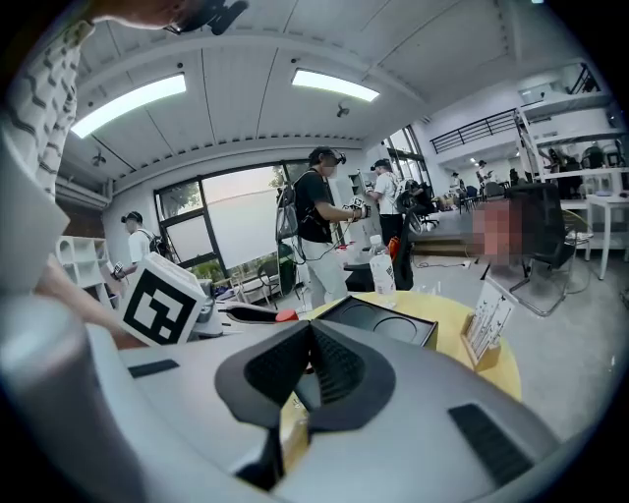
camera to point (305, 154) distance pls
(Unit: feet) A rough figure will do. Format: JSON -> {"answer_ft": 10}
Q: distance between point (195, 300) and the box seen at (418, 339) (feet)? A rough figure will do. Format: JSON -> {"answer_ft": 1}
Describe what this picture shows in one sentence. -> A fisheye view over a gripper's dark jaws shows a round yellow table with several items on it, in a bright workshop-like room where people wearing headgear and backpacks are standing around.
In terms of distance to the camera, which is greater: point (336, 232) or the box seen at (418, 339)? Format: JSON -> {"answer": "point (336, 232)"}
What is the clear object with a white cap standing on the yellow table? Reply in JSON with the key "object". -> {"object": "bottle"}
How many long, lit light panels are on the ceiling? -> There are two lit light panels on the ceiling.
